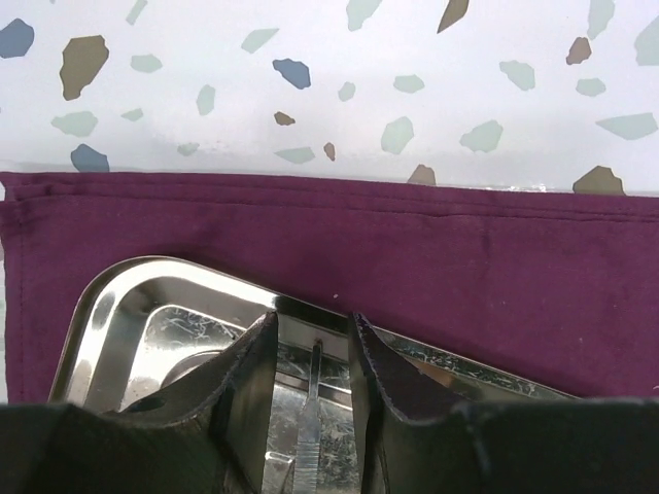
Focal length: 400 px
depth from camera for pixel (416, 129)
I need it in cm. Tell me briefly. Along the camera's viewing axis, pixel (416, 129) is 16 cm out.
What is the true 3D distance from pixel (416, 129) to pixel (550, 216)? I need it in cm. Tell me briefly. The direct distance between pixel (416, 129) and pixel (550, 216) works out to 6 cm.
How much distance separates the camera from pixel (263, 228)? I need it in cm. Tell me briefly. The camera is separated from pixel (263, 228) by 16 cm.
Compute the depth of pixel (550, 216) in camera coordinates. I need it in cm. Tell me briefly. Relative to the camera, pixel (550, 216) sits at a depth of 16 cm.
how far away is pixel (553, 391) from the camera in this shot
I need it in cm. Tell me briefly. The distance between the lens and pixel (553, 391) is 17 cm.
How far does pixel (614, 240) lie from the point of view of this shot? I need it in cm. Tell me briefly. Looking through the camera, pixel (614, 240) is about 16 cm away.
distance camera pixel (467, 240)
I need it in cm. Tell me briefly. The camera is separated from pixel (467, 240) by 16 cm.
